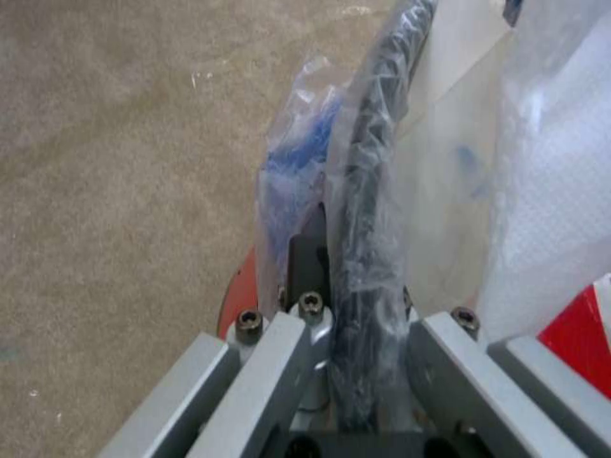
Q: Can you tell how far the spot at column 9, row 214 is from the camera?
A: roughly 456 millimeters
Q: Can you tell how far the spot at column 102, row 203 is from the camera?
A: roughly 503 millimeters
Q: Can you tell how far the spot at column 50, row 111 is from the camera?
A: roughly 547 millimeters
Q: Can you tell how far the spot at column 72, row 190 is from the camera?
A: roughly 497 millimeters
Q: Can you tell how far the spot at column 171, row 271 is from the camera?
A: roughly 495 millimeters
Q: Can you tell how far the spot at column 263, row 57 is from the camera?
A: roughly 779 millimeters
